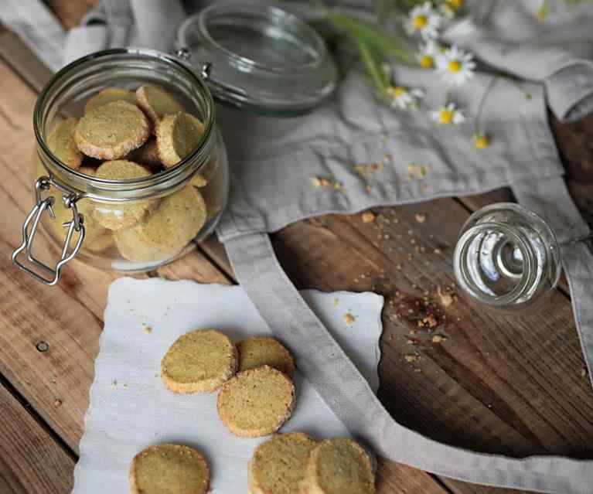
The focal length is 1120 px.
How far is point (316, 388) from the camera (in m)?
0.632
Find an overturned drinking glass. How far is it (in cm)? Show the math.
Location: (507, 258)
Edge pixels: (458, 243), (560, 274)
Size in pixels = sqrt((560 - 458)**2 + (274 - 243)**2) = 107 px
Real size ~ 6.4 cm
Distance from the camera = focal length * real size / size in pixels = 1120 * 6.4 / 107 = 67.0 cm
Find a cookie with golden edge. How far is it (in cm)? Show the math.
Location: (164, 228)
Edge pixels: (124, 257), (203, 201)
Size in pixels = sqrt((203 - 124)**2 + (257 - 201)**2) = 97 px
Real size ~ 5.4 cm
Distance from the camera = focal length * real size / size in pixels = 1120 * 5.4 / 97 = 62.4 cm
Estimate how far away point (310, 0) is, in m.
0.803
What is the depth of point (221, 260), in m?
0.685
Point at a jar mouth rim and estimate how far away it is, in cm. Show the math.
Location: (134, 181)
Edge pixels: (33, 117), (213, 127)
Size in pixels = sqrt((213 - 33)**2 + (127 - 117)**2) = 180 px
Real size ~ 9.7 cm
Distance from the camera = focal length * real size / size in pixels = 1120 * 9.7 / 180 = 60.4 cm
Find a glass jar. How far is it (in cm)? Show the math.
Location: (134, 202)
Edge pixels: (97, 264), (159, 53)
Size in pixels = sqrt((159 - 97)**2 + (264 - 53)**2) = 220 px
Real size ~ 12.4 cm
Distance from the camera = focal length * real size / size in pixels = 1120 * 12.4 / 220 = 63.1 cm
